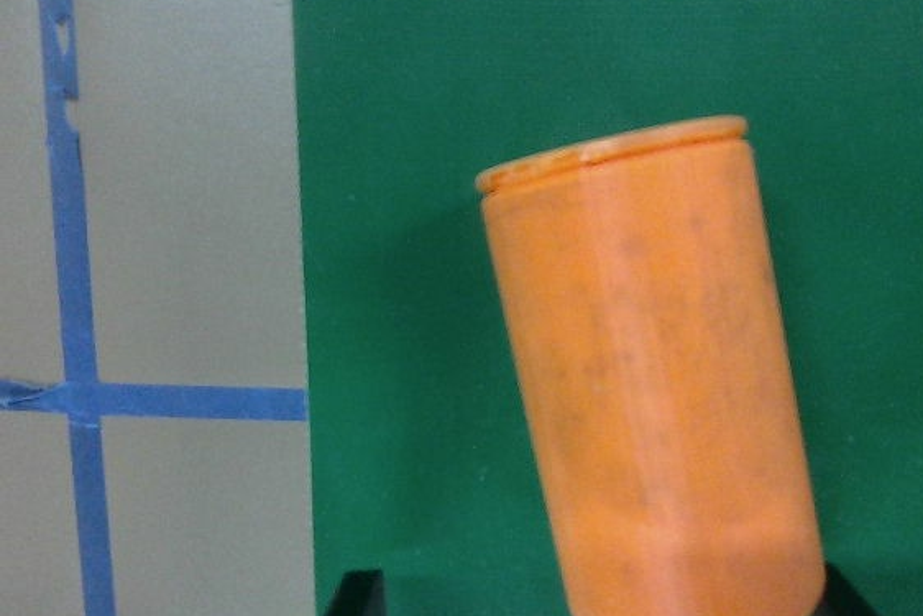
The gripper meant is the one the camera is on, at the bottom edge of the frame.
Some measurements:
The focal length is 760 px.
Need to align with the orange cylinder at pixel column 629, row 250: what's my horizontal and vertical correction?
[a] right by 0.003 meters, down by 0.072 meters [b] right by 0.003 meters, up by 0.072 meters
b
